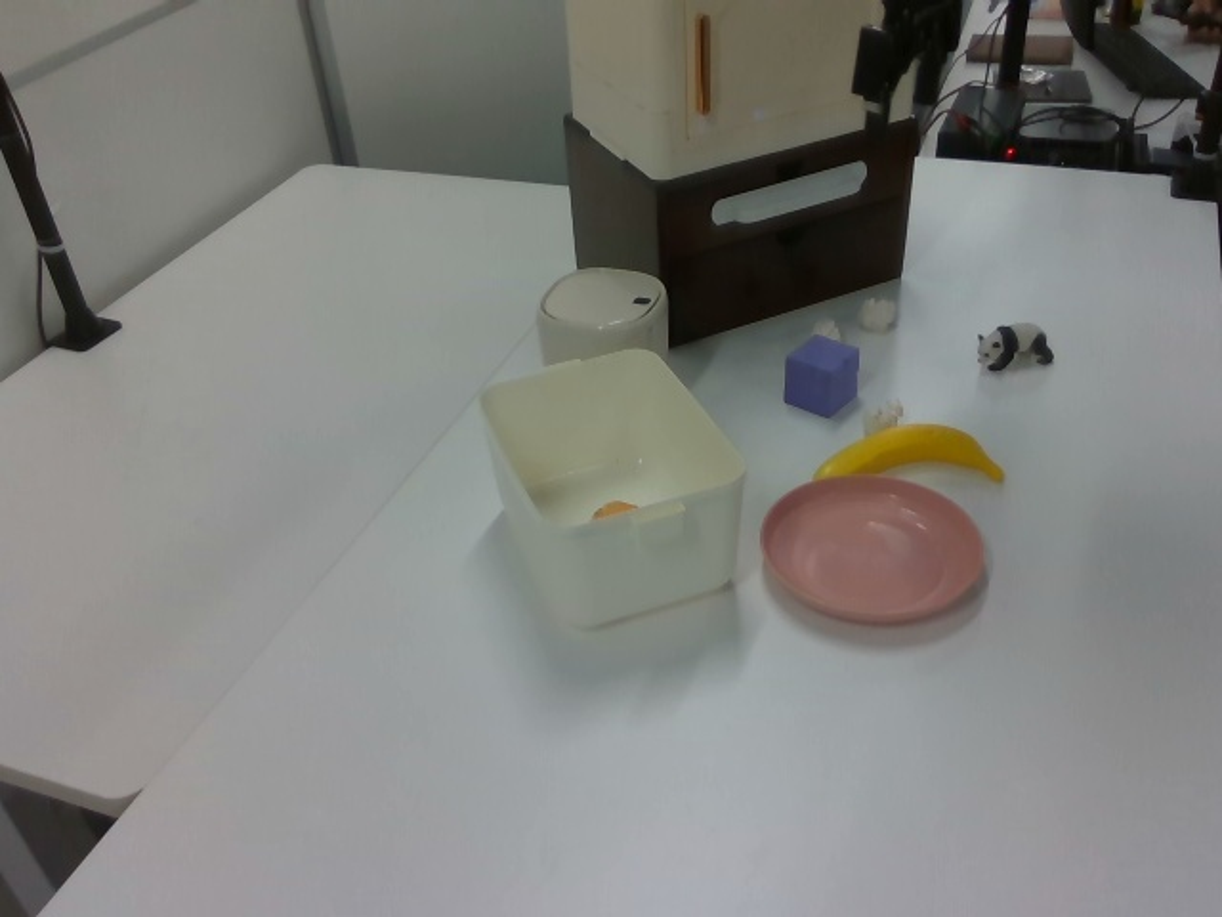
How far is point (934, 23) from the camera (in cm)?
104.5
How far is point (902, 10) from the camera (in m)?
1.010
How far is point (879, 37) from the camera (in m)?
1.003
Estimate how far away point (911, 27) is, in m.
1.030
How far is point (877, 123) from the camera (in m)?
1.063
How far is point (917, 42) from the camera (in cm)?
103.3
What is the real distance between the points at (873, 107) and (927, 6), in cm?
9.6
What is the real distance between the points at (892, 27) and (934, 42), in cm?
7.1
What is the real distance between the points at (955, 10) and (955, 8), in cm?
0.2
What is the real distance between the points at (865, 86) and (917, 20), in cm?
7.4
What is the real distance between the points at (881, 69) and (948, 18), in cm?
12.7
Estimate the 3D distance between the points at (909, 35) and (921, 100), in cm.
10.9
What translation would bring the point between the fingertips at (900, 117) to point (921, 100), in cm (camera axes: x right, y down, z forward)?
2.6, -2.4, 2.4
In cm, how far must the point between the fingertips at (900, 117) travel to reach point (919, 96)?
4.3
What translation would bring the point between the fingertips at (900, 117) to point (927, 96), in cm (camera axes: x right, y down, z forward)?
3.0, -2.5, 1.8
